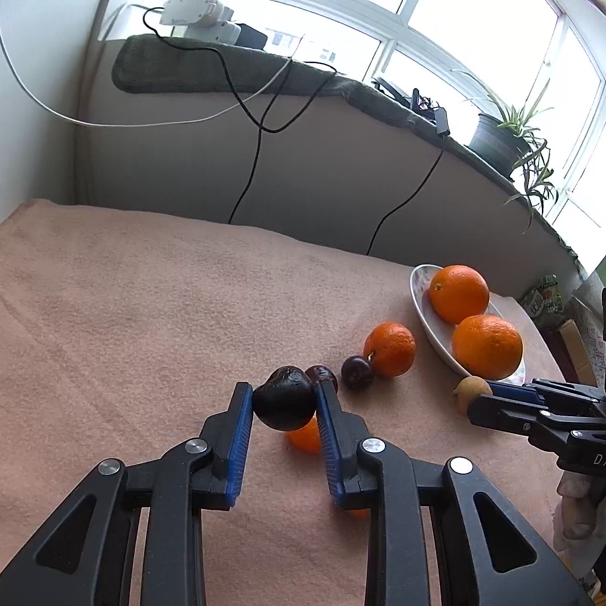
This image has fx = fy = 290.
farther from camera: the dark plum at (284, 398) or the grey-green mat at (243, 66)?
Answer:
The grey-green mat
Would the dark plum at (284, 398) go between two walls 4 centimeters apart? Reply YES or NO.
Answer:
YES
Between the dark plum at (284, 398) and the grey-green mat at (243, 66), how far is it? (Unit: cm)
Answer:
38.0 centimeters
